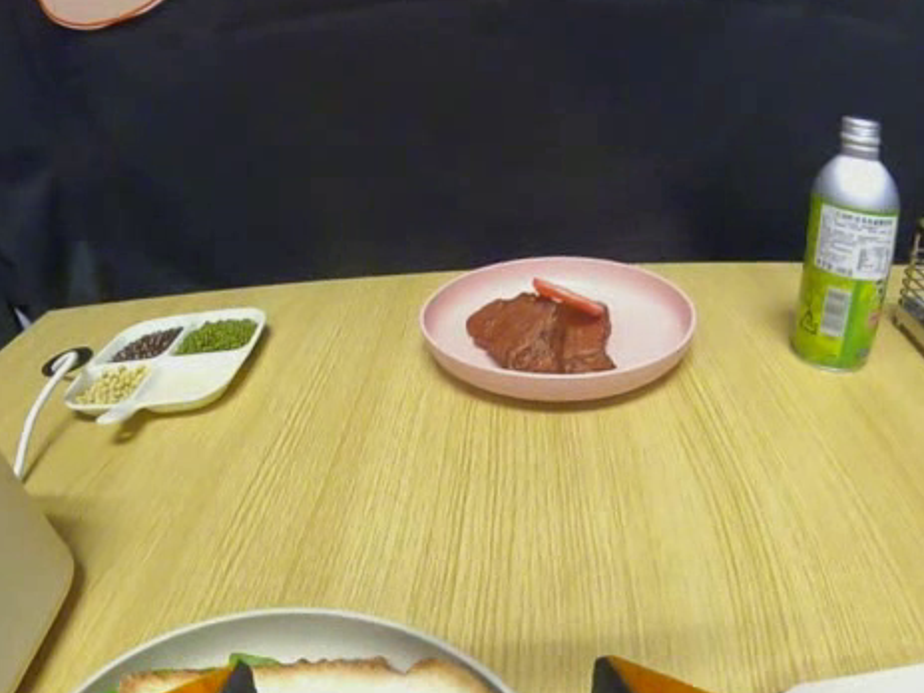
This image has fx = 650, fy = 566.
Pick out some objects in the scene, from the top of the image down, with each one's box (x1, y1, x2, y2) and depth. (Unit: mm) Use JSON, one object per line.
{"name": "green bottle", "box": [791, 117, 900, 370], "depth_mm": 333}
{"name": "pink plate", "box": [420, 257, 697, 402], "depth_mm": 485}
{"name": "brown meat slice", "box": [468, 293, 558, 372], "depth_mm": 456}
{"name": "brown meat slice", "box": [556, 307, 615, 374], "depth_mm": 457}
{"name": "white divided tray", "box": [64, 309, 267, 416], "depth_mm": 475}

